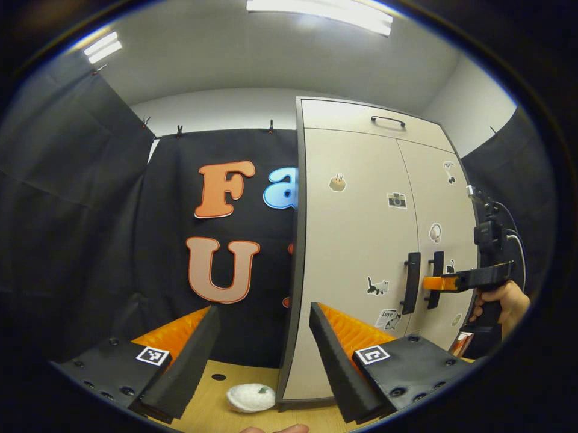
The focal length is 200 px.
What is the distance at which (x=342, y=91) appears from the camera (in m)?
1.876

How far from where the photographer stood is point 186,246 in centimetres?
74.2

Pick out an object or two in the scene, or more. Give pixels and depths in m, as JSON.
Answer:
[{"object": "shoe cabinet", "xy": [359, 240], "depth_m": 0.363}]

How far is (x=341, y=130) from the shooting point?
456mm

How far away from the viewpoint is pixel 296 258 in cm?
34.9

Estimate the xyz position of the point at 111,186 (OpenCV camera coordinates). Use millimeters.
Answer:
(-683, -144, 505)

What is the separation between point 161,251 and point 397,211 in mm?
871

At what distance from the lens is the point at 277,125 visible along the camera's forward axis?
1.198 m

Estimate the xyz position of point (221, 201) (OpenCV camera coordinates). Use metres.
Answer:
(-0.301, -0.076, 0.821)

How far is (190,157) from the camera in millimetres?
885

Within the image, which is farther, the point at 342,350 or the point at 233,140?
the point at 233,140

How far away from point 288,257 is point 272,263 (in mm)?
71

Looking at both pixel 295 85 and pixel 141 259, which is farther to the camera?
pixel 295 85

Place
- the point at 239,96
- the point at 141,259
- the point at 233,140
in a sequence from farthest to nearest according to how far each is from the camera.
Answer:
the point at 239,96, the point at 233,140, the point at 141,259

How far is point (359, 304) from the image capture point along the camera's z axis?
1.077 ft

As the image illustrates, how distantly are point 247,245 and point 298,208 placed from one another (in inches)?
18.23

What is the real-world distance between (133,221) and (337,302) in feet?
2.738

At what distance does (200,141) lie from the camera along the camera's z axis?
0.946 m
